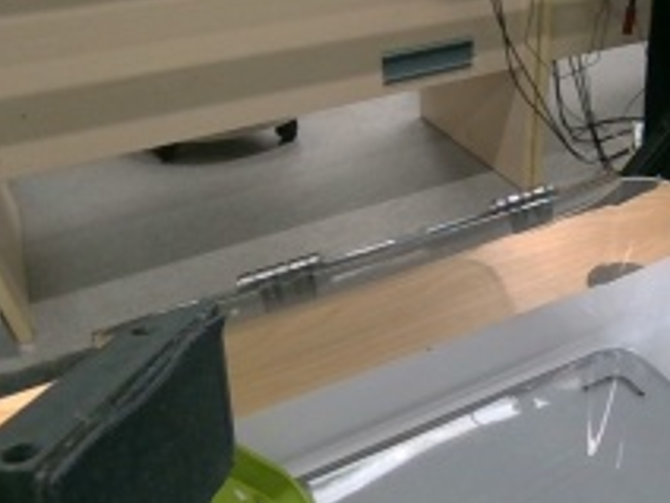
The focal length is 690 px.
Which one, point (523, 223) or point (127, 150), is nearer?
point (523, 223)

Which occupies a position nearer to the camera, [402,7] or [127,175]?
[402,7]

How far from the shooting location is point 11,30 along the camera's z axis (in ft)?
3.868

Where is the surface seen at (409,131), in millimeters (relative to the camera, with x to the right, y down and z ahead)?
(232, -363, 2100)

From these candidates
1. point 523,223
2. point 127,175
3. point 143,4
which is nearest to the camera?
point 523,223

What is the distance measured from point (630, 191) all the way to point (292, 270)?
0.149 m

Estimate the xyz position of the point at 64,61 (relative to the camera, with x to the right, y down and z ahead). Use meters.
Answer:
(-0.425, -0.304, 1.228)

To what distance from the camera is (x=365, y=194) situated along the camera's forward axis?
179.8cm

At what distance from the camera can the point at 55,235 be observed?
1797mm

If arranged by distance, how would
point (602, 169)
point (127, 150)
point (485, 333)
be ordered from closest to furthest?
point (485, 333) < point (127, 150) < point (602, 169)

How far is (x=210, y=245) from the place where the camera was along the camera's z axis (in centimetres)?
167.7

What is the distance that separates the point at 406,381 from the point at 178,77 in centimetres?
110.3

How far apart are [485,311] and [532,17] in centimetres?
132.6

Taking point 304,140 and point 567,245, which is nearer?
point 567,245

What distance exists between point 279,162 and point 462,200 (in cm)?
56.1

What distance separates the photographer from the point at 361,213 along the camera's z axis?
172.0 cm

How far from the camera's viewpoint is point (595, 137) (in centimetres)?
175.4

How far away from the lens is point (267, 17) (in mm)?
1287

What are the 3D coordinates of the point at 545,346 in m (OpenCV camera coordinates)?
(0.105, 0.047, 0.328)

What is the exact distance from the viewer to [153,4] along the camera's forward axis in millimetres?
1220

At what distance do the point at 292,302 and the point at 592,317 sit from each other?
0.164 meters

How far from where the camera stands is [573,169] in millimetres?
1776

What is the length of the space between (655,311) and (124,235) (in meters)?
1.590
